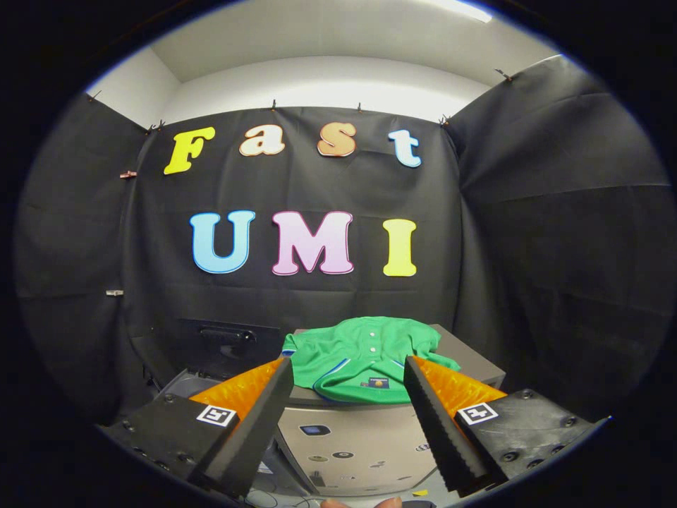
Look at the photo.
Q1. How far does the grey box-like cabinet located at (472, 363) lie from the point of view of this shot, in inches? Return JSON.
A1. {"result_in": 11}

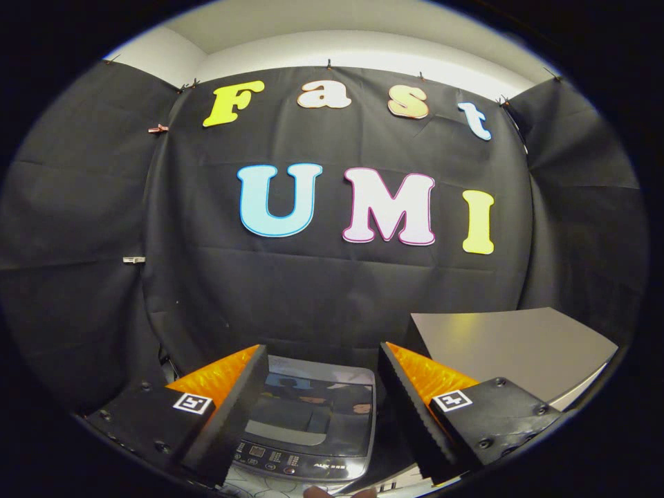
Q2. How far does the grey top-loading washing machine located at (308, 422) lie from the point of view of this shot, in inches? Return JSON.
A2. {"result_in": 11}

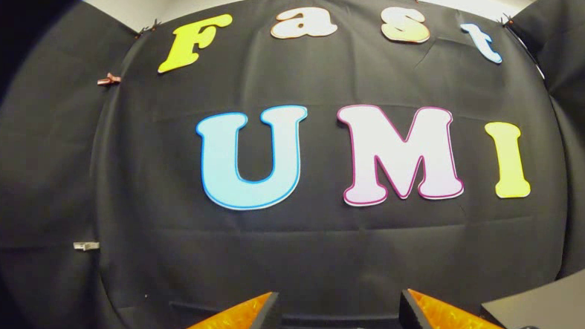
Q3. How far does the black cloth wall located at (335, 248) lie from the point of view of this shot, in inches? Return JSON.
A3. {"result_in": 22}

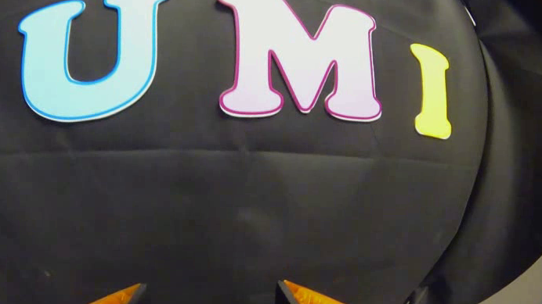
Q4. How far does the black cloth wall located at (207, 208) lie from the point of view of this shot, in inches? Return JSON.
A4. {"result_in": 18}

